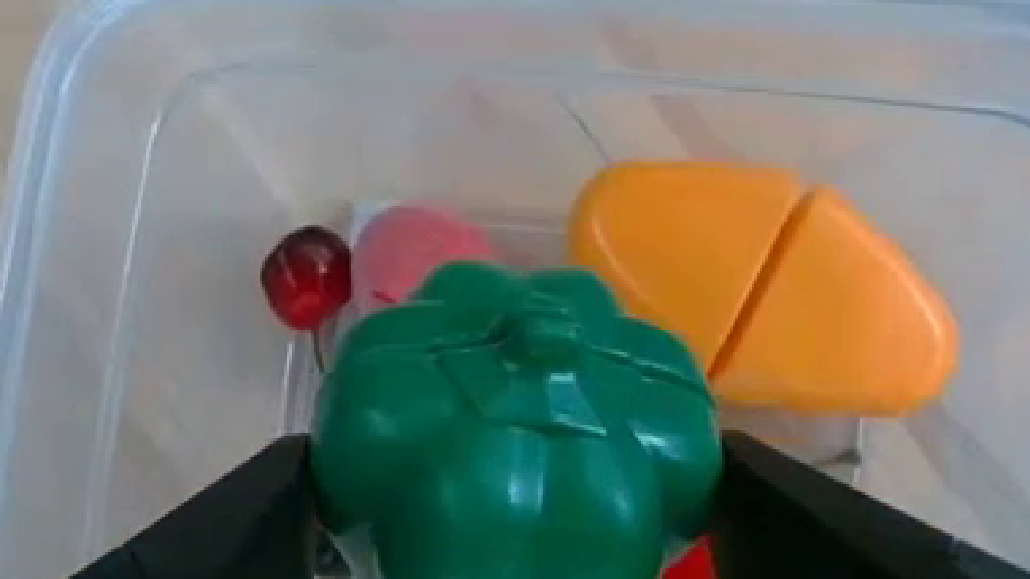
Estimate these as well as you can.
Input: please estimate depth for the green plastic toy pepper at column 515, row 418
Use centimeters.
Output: 9.0 centimeters.
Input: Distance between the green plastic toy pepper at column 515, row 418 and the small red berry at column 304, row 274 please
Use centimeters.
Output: 11.5 centimeters.
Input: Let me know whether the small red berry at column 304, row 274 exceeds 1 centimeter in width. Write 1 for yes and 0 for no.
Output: 1
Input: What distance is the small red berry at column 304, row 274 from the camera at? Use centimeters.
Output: 19.7 centimeters.
